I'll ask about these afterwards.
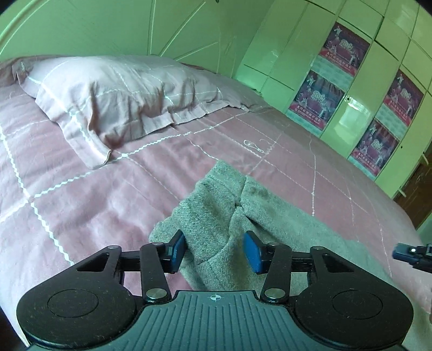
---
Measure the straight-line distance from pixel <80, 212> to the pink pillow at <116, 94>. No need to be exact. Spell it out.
two hundred one millimetres

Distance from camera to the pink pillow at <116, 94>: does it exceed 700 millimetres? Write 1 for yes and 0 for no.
0

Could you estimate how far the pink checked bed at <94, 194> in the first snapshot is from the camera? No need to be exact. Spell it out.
one hundred eighty-six millimetres

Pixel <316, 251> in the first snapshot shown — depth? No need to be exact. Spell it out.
ninety-one millimetres

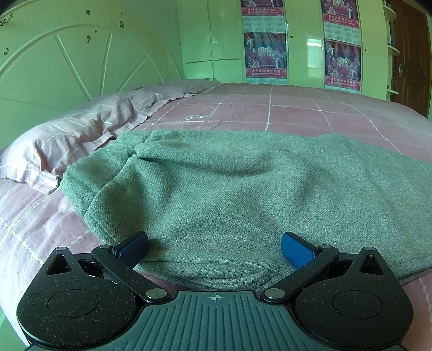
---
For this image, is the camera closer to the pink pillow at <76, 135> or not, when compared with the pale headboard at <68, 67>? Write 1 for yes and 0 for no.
1

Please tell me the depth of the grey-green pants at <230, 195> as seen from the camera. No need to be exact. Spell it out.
one hundred seventy-one millimetres

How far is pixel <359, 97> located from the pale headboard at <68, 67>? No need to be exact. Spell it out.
one thousand four hundred sixty-two millimetres

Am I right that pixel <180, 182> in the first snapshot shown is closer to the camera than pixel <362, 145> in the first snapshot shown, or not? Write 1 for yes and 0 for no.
1

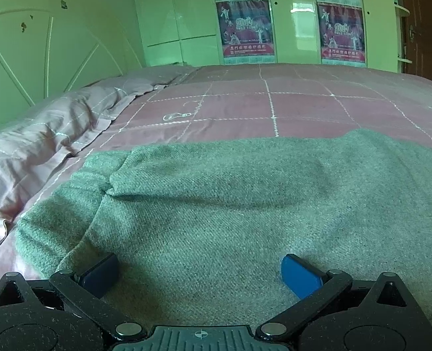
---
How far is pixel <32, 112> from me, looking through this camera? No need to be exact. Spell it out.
five hundred twelve millimetres

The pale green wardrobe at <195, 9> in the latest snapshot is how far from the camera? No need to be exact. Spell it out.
one thousand five hundred twenty-seven millimetres

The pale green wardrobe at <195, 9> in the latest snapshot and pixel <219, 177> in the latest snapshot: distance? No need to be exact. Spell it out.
one thousand eight hundred fifteen millimetres

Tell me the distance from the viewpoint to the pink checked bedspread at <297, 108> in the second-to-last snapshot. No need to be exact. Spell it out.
five hundred six millimetres

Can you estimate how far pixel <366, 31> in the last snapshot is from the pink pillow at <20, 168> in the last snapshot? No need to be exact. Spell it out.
two thousand one hundred fifty-five millimetres

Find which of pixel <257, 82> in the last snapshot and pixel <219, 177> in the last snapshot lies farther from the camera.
pixel <257, 82> in the last snapshot

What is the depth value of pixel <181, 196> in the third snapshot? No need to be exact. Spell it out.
one hundred seventy-one millimetres

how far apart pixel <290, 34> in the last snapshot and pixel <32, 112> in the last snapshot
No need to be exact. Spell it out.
one thousand six hundred ninety-one millimetres

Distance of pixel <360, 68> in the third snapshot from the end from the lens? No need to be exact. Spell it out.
one thousand two hundred twenty-one millimetres

